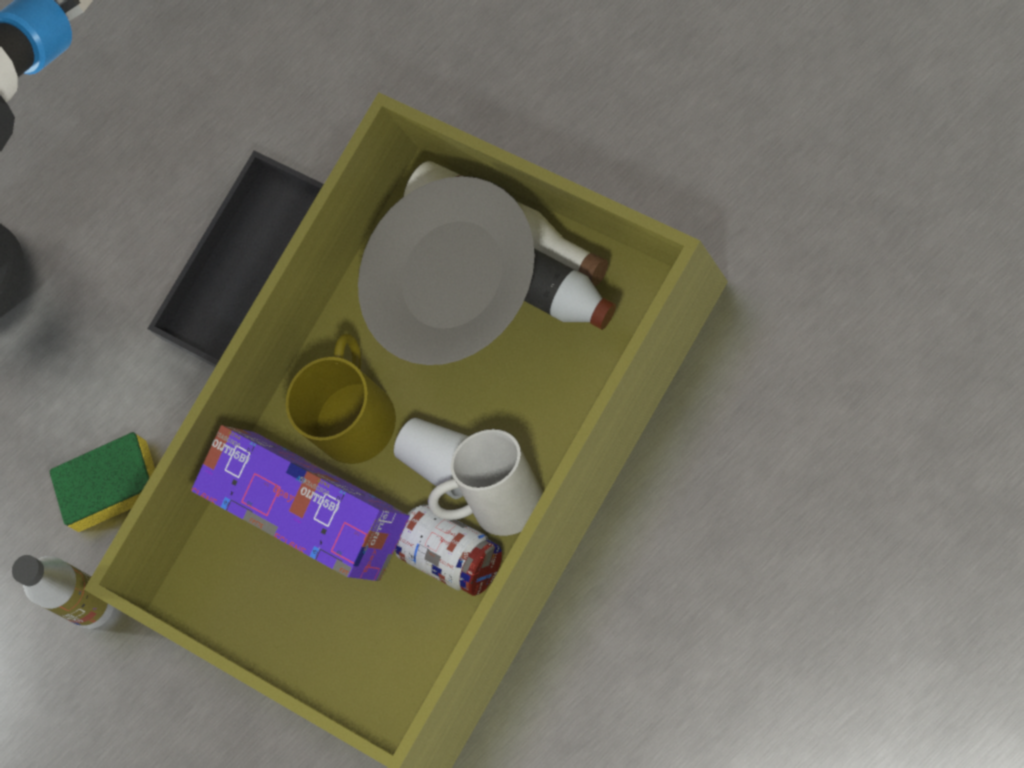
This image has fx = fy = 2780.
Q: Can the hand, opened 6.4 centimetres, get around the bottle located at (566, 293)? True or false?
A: True.
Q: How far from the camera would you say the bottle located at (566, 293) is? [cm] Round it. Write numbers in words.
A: Two hundred eighty-two centimetres.
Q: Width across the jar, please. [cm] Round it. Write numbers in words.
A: Six centimetres.
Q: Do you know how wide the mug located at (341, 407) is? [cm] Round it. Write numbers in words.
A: Twelve centimetres.
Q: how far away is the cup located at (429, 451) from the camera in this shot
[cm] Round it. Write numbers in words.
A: Two hundred eighty-three centimetres.
